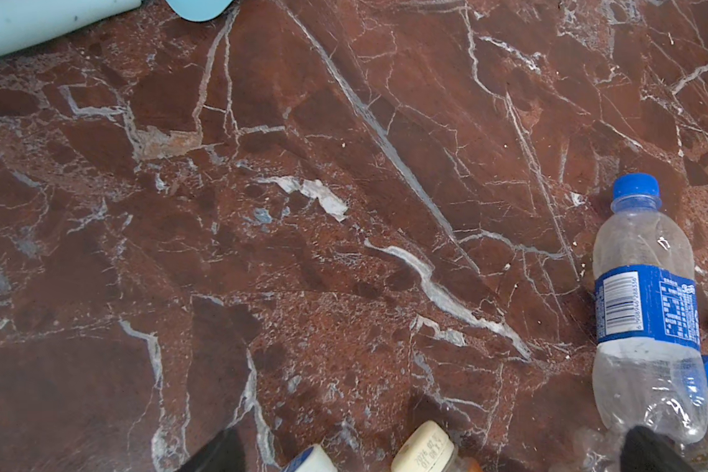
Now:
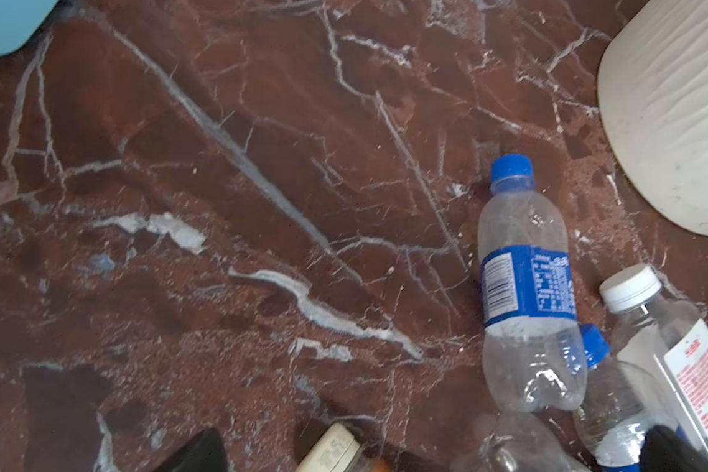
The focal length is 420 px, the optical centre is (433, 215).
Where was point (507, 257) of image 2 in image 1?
[633, 275]
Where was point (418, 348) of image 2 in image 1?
[526, 347]
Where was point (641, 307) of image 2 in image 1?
out of view
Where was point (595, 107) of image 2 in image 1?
out of view
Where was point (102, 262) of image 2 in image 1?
[262, 215]
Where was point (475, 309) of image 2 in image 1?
[584, 319]
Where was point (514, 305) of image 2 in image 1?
[639, 325]
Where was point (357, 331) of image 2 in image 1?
[472, 319]
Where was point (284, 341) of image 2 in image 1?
[407, 316]
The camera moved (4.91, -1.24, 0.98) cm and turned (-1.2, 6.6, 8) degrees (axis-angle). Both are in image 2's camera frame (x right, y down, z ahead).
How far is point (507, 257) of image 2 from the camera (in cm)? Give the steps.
Same point in image 1: (633, 275)
Lens distortion: small
Without the rotation = (633, 275) rotated by (1.2, -6.6, -8) degrees = (582, 240)
Parallax in x = 582 - 507 = 75 px
Pixels from centre = 582 - 433 = 149 px
Depth = (focal length · move right - pixels from centre · move ahead) / parallax = (420 · 4.91 - 149 · 0.98) / 75 = (2062.2 - 146.02) / 75 = 1916.18 / 75 = 25.5 cm
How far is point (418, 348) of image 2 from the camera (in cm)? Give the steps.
Same point in image 1: (526, 347)
Lens distortion: small, but non-square pixels can throw off triangulation
Depth ≈ 27.0 cm
